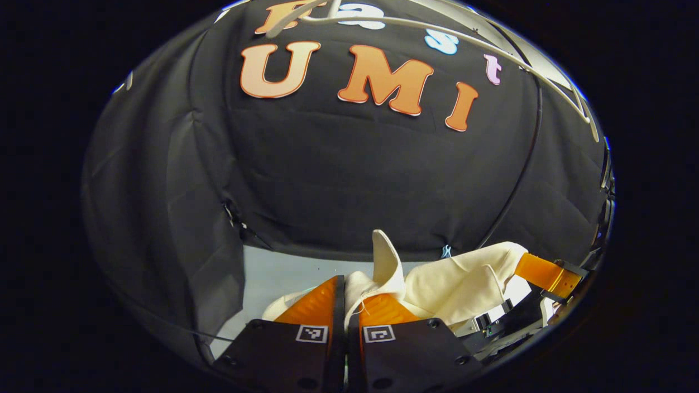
- How far into the scene is the spot at x=243, y=124, counting from the camera in mm? Just the number.
= 652
- What is the depth value of the spot at x=461, y=197 in mm? Just the number.
= 991
- whether the spot at x=281, y=283 is farther from the viewer than the spot at x=387, y=148
= yep
- Need to know the nearer one: the spot at x=304, y=264 or the spot at x=388, y=148.
= spot at x=388, y=148
- What's the depth to the spot at x=319, y=129 in mm? Just the number.
= 687
